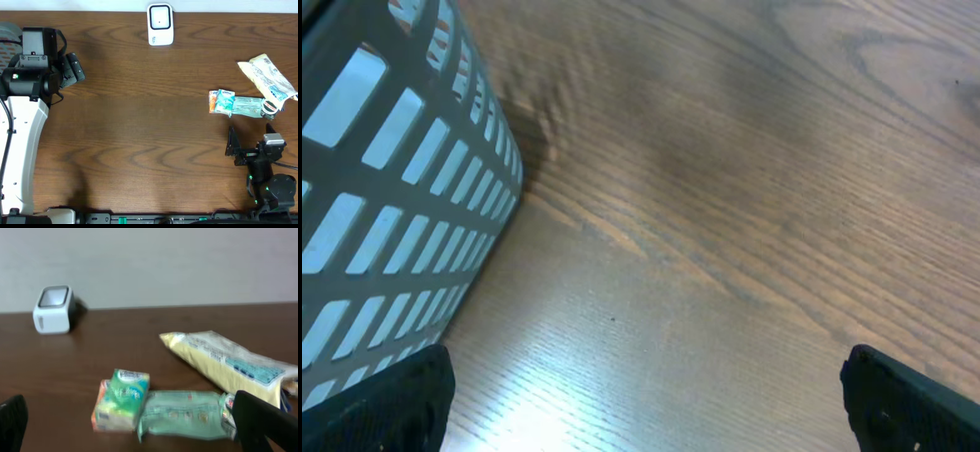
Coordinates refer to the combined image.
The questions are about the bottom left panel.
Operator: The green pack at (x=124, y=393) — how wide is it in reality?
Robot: around 4.9 cm
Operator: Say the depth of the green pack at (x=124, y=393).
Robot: around 25.4 cm
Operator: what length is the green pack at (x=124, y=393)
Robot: around 7.4 cm
